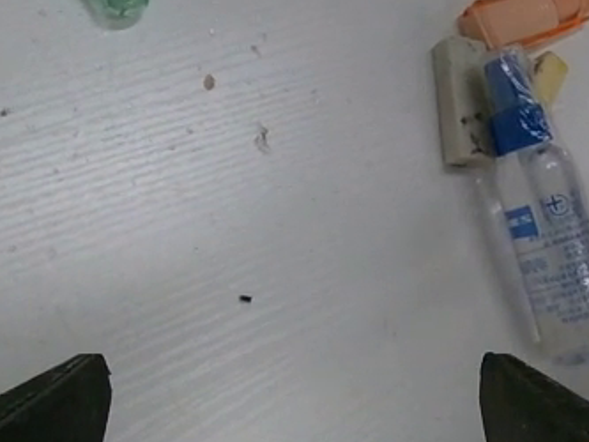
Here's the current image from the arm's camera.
Where along the depth axis is the small beige block at <457, 106>, counting from the camera in millimeters?
Answer:
~290 millimeters
Where along the depth axis is the blue cap at <519, 126>, counting from the camera in millimeters?
Answer:
~281 millimeters
Where along the depth axis is pixel <434, 400>, counting from the camera in millimeters?
Answer:
~265 millimeters
Where along the depth axis is pixel <561, 227>, counting from the camera in millimeters?
Answer:
~276 millimeters
Where along the depth axis is pixel <202, 257>, counting from the camera in millimeters?
Answer:
~240 millimeters
Where along the depth axis is pixel <317, 230>, counting from the camera in millimeters?
Answer:
~261 millimeters
In this image, is pixel <554, 308> over 660 millimeters away from the camera? Return a boolean.
Answer:
false
